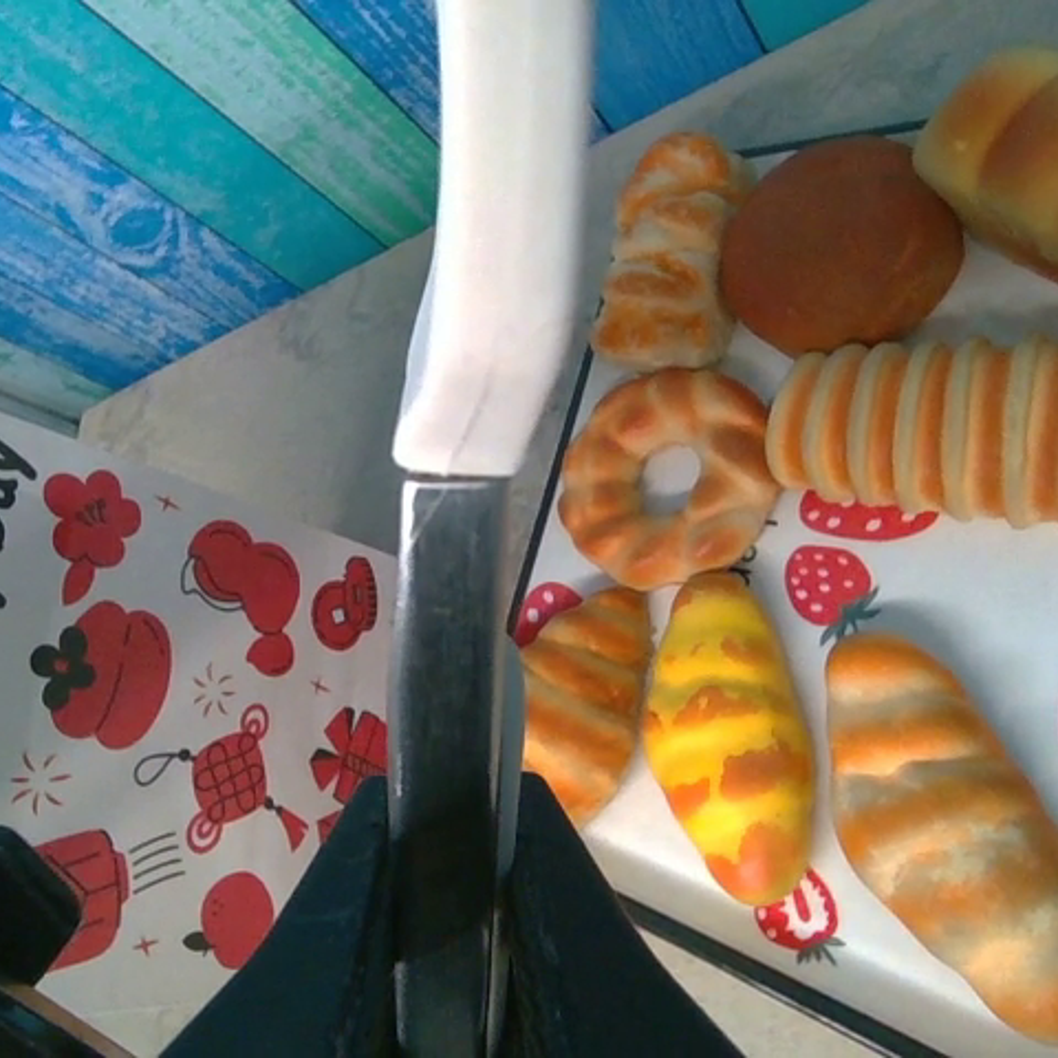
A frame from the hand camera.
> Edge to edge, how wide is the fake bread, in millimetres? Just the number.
61
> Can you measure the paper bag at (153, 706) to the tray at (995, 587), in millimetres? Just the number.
319
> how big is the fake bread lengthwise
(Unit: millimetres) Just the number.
121
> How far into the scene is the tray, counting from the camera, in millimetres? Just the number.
310
